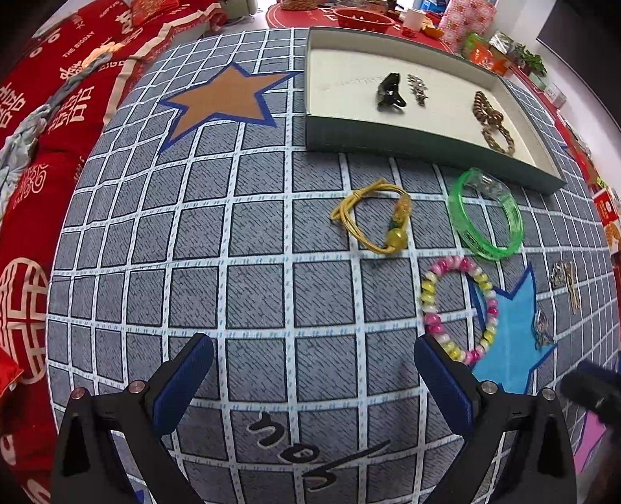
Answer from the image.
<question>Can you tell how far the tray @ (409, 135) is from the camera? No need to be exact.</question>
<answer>141 mm.</answer>
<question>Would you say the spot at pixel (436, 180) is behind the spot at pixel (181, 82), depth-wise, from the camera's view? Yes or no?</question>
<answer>No.</answer>
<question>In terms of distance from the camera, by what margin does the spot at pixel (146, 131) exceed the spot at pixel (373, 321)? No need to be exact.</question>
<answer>51 mm.</answer>
